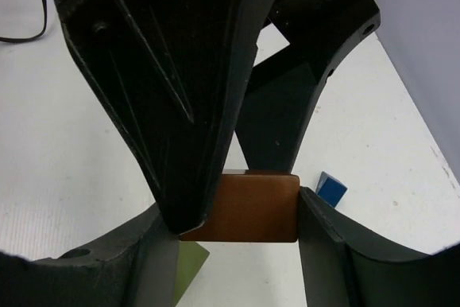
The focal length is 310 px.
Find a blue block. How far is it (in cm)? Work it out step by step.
Position in the image: (331, 187)
Endpoints: (318, 182), (341, 197)
Size in pixels = sqrt((341 - 318)^2 + (197 - 182)^2) = 27 px
Actual size: about 3.5 cm
Distance = focal length * actual size / size in pixels = 310 * 3.5 / 27 = 40.2 cm
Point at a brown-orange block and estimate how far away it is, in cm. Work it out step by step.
Position in the image: (250, 207)
Endpoints: (239, 242), (240, 171)
Size in pixels = sqrt((240 - 239)^2 + (242 - 171)^2) = 71 px
Actual size: about 3.4 cm
Distance = focal length * actual size / size in pixels = 310 * 3.4 / 71 = 14.8 cm
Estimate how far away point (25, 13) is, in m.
0.408
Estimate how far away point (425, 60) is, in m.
0.643
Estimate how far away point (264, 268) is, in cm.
33.6
